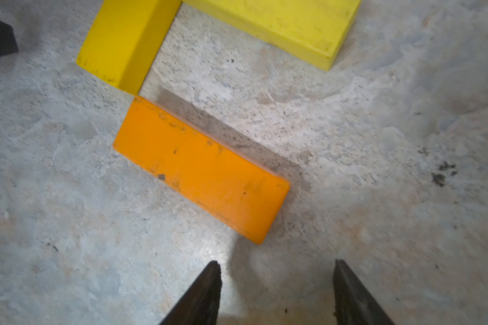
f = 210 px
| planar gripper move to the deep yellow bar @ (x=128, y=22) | 8 cm to the left and 10 cm up |
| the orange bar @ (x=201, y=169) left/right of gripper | Left |
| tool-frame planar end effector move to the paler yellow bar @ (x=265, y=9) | 0 cm to the left and 10 cm up |
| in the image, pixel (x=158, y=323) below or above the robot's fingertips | Below |
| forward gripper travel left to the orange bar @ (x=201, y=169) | 2 cm |
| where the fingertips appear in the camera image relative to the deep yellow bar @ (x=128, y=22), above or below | Below |
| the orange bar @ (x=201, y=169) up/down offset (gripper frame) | 4 cm up |
